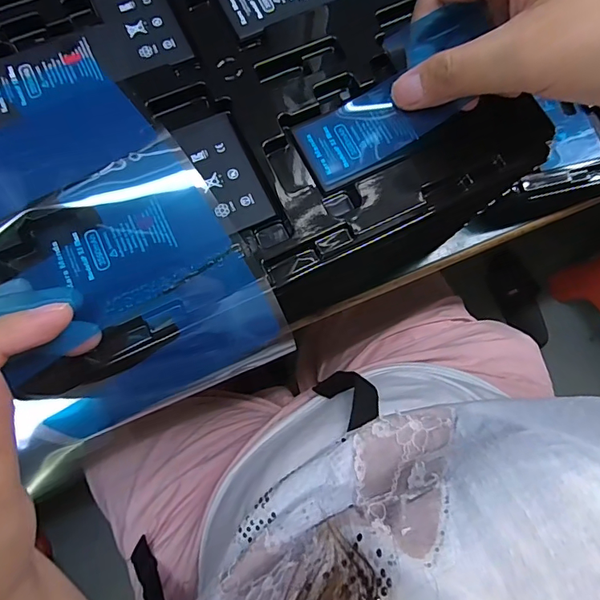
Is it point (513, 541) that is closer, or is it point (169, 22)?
point (513, 541)

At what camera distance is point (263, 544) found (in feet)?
0.970

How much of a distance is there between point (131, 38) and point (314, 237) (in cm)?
14.3

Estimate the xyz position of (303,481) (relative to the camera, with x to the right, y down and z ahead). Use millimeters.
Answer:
(2, 125, 322)

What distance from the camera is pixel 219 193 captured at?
0.207 m

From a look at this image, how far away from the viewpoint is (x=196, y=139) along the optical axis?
0.698 ft

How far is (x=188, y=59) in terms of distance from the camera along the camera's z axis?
0.728 ft

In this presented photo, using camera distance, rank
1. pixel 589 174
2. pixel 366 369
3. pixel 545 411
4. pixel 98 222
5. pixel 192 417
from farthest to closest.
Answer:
pixel 192 417 > pixel 366 369 > pixel 589 174 > pixel 545 411 > pixel 98 222

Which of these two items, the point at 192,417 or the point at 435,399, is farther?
the point at 192,417

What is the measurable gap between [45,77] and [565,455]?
304 millimetres

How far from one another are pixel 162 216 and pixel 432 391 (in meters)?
0.276

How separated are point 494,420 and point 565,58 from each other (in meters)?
0.193

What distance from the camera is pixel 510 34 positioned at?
0.534 ft

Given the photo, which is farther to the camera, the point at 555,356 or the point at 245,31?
the point at 555,356

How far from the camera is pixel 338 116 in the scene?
0.219 m

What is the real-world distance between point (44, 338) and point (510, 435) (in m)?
0.222

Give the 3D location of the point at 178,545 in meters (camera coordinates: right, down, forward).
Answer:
(-0.115, 0.229, 0.438)

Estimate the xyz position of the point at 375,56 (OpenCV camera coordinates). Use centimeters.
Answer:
(3.9, -12.5, 22.2)

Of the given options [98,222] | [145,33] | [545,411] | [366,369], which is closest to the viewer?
[98,222]

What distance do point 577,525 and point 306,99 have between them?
21.4cm

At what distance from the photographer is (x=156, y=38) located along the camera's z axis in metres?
0.222

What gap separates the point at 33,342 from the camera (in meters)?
0.150

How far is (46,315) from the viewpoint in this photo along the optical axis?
0.501 ft
